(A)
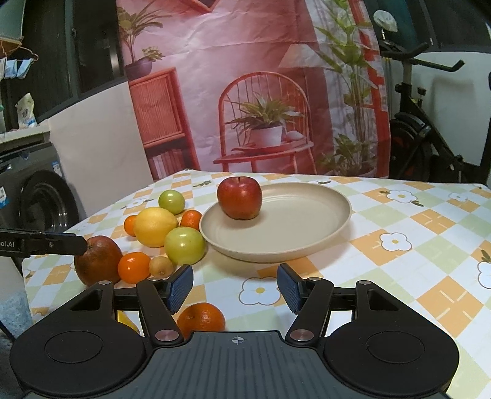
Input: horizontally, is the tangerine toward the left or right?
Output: left
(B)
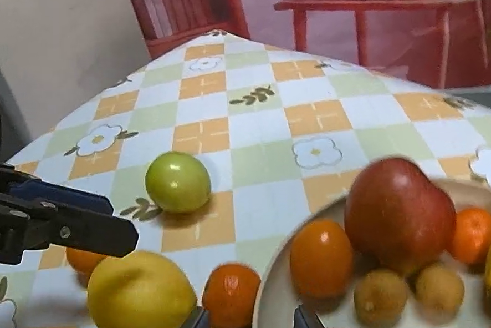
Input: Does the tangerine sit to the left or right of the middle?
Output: right
